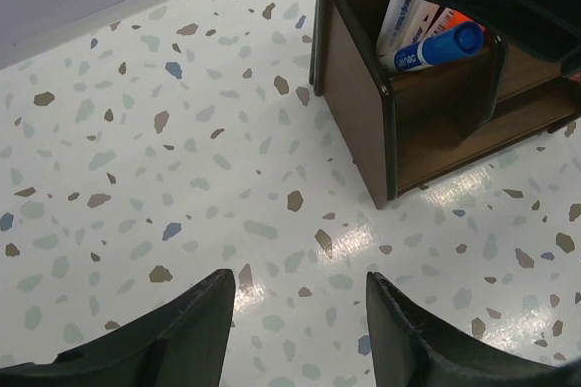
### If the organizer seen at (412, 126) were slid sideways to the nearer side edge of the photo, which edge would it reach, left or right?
right

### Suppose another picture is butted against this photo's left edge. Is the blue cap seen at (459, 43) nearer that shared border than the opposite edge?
no

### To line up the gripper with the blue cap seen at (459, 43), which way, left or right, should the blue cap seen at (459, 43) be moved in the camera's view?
left

